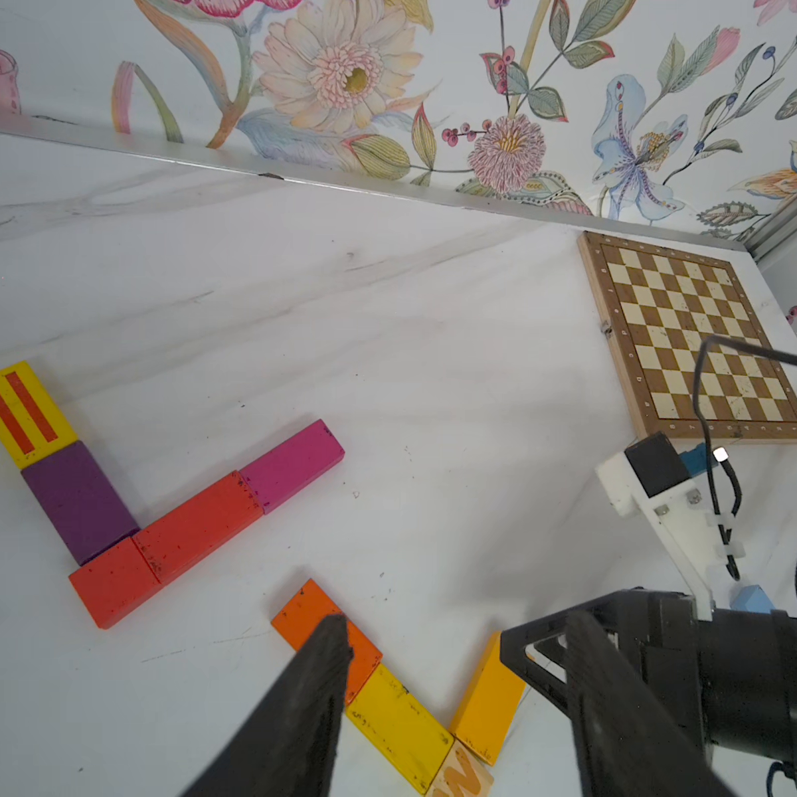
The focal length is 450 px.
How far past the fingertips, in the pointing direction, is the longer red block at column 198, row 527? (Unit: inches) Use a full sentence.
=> Along the tool axis, the longer red block at column 198, row 527 sits beyond the tool tip by 5.1in.
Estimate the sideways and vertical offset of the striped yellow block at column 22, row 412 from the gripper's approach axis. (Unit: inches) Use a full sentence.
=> The sideways and vertical offset from the gripper's axis to the striped yellow block at column 22, row 412 is 9.5in left and 1.4in down.
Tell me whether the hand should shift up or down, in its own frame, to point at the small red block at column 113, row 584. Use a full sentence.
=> To aim directly at the small red block at column 113, row 584, the end effector must shift, in its own frame, down.
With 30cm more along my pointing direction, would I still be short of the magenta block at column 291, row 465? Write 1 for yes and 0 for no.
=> 0
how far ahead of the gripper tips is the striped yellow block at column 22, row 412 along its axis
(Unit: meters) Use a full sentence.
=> The fingertips would come level with the striped yellow block at column 22, row 412 after a forward move of 0.153m.
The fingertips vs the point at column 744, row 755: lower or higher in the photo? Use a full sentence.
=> In the photo, the fingertips appear higher than the point at column 744, row 755.
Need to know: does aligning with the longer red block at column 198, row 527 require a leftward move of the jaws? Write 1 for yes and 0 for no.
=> 1
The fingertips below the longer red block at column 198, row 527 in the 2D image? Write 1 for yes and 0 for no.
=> 1.
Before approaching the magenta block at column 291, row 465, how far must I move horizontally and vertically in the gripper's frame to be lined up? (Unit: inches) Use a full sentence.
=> The sideways and vertical offset from the gripper's axis to the magenta block at column 291, row 465 is 4.2in left and 3.2in down.
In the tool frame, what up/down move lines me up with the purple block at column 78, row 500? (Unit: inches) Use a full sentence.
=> The up/down move of the end effector in its own frame that lines it up with the purple block at column 78, row 500 is 2.8in down.
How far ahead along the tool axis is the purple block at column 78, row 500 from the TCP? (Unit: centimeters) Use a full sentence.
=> The axial distance from the jaws to the purple block at column 78, row 500 is 12.6cm.
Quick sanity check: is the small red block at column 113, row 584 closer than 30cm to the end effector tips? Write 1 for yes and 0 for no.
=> 1
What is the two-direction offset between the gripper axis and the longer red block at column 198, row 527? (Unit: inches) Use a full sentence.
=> To line the gripper up with the longer red block at column 198, row 527 in its own frame, it should move 5.8in left and 3.6in down.
